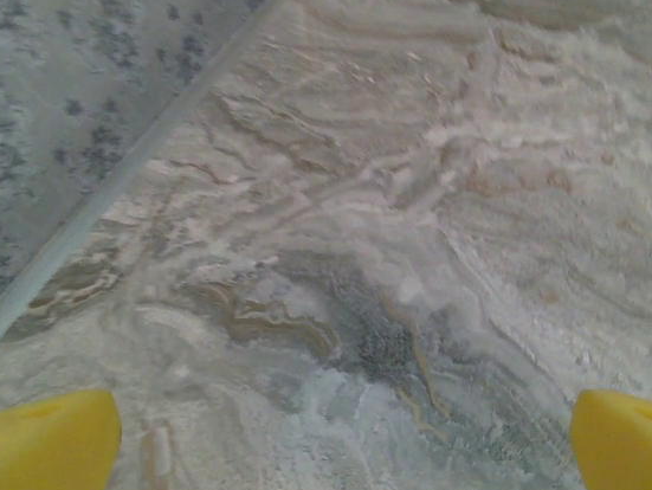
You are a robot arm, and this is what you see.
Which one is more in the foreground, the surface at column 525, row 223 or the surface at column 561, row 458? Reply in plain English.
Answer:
The surface at column 561, row 458, I think.
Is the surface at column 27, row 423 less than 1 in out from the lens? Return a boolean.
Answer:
False
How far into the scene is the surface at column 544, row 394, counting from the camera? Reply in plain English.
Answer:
That's 7.7 in.
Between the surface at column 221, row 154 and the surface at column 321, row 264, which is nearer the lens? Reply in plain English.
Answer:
It's the surface at column 321, row 264.
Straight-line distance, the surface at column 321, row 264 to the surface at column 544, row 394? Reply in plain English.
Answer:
Straight line: 4.7 in.
